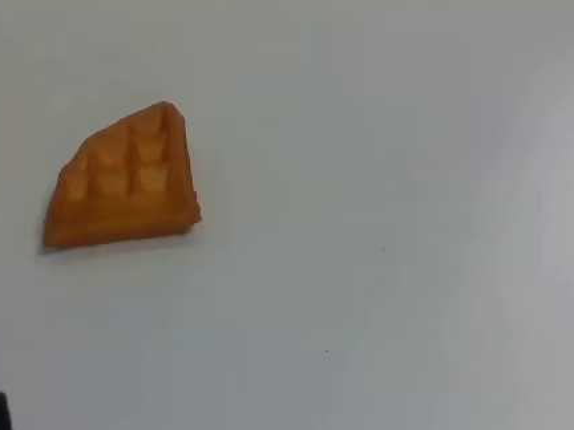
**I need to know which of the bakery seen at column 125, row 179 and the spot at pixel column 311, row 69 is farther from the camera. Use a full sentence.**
Out of the bakery seen at column 125, row 179 and the spot at pixel column 311, row 69, the one further from the camera is the spot at pixel column 311, row 69.

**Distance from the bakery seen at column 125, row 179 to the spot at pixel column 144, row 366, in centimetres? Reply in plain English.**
Straight-line distance, the spot at pixel column 144, row 366 to the bakery seen at column 125, row 179: 10.8 centimetres.

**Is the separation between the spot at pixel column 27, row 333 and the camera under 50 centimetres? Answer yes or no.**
Yes.

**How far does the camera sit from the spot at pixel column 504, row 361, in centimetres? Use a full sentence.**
The camera is separated from the spot at pixel column 504, row 361 by 42.2 centimetres.

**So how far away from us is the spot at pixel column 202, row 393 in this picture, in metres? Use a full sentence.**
The camera is separated from the spot at pixel column 202, row 393 by 0.408 metres.

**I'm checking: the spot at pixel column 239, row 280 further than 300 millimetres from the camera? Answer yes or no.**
Yes.

